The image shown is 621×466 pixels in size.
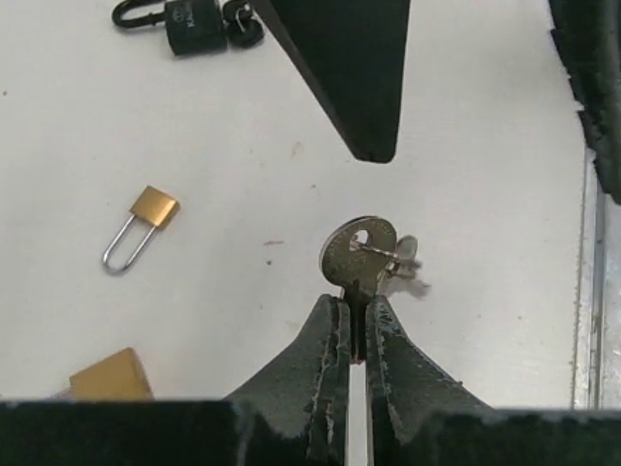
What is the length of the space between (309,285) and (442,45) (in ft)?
0.830

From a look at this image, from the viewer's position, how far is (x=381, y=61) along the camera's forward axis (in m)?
0.162

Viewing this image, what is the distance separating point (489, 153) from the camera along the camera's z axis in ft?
1.468

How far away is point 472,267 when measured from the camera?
411 mm

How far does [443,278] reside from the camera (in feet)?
1.344

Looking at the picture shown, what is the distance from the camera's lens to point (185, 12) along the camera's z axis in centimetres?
50.1

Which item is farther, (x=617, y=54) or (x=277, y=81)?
(x=277, y=81)

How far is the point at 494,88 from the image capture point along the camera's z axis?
18.57 inches

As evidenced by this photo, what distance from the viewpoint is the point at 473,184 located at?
438 millimetres

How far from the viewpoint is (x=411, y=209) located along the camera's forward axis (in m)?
0.434

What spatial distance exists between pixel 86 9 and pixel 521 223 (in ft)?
1.472

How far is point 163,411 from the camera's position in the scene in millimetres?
35

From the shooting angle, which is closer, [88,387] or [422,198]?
[88,387]

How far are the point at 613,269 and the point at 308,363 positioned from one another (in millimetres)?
386

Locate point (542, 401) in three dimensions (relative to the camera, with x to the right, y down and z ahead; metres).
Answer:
(0.161, 0.117, 0.369)

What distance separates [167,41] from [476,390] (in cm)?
40.5

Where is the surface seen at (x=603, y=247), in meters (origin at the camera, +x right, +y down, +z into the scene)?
(0.228, 0.011, 0.410)

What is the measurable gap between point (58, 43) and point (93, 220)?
19.3 cm

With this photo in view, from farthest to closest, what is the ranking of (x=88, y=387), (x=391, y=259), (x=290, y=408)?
1. (x=88, y=387)
2. (x=391, y=259)
3. (x=290, y=408)

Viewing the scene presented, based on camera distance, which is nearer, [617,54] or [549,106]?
[617,54]

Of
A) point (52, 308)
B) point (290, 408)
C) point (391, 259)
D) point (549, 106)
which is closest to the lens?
point (290, 408)

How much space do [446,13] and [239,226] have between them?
279mm

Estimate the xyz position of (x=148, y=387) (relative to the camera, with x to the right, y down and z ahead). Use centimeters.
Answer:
(-11.3, 10.9, 39.7)
